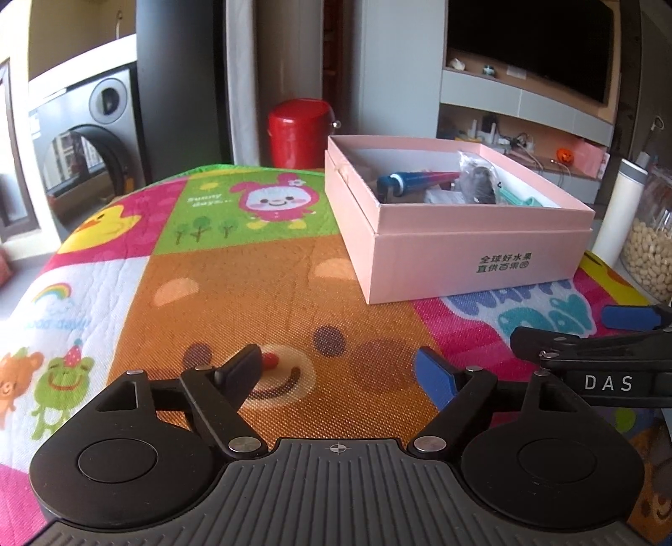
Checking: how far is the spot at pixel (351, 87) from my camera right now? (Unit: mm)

1454 mm

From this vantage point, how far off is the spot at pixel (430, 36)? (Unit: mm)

1216 mm

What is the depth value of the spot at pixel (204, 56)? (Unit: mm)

830 mm

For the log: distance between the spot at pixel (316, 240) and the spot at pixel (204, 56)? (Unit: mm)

1037 mm

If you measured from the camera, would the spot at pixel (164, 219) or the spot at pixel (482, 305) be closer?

the spot at pixel (482, 305)

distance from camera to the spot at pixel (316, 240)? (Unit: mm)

263 mm

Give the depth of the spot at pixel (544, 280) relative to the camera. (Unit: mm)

217 mm

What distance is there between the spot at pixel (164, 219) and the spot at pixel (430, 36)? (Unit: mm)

1642 mm

